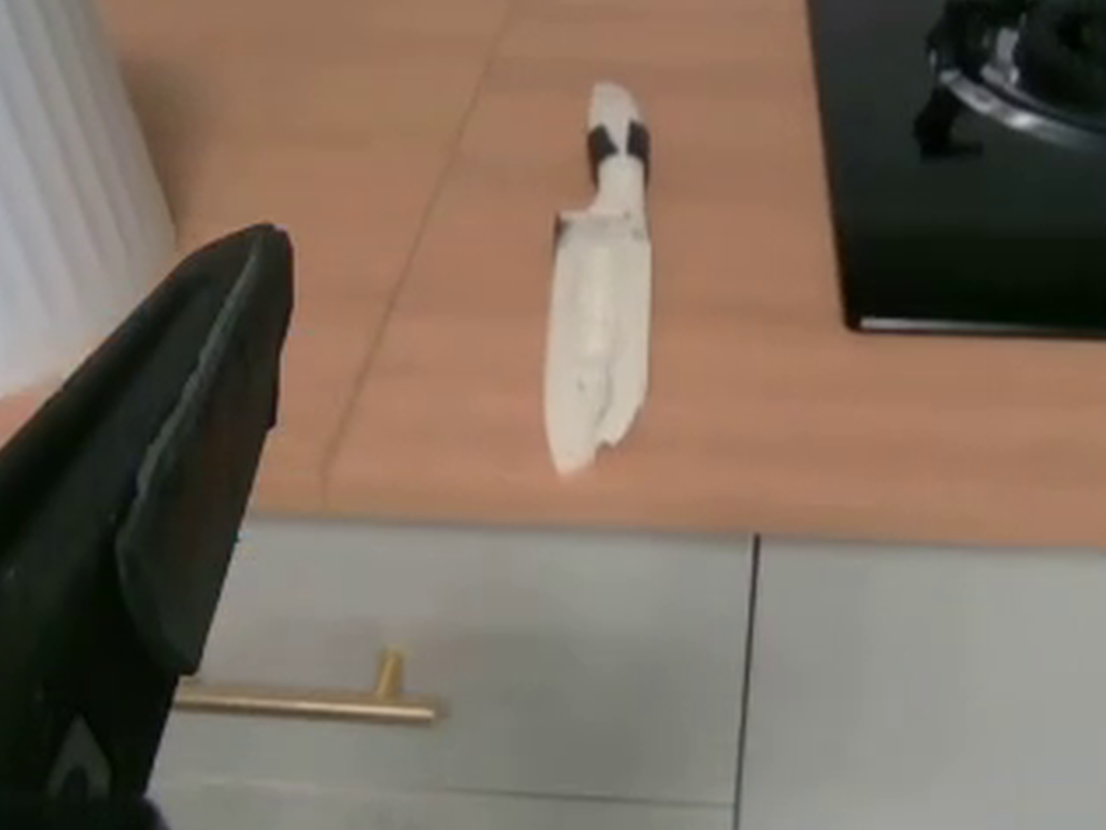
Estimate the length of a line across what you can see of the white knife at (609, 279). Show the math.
Real size ≈ 4.0 cm
Endpoints: (554, 277), (652, 281)
Size in the image = sqrt((652 - 554)^2 + (281 - 277)^2) = 98 px
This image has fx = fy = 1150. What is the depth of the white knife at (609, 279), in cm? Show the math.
Depth = focal length * real size / size in the image = 1150 * 4.0 / 98 = 46.9 cm
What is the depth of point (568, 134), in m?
0.58
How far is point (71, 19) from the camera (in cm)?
42.5
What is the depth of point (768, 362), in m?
0.45
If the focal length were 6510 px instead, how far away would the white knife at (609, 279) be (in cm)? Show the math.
Depth = focal length * real size / size in the image = 6510 * 4.0 / 98 = 265.7 cm
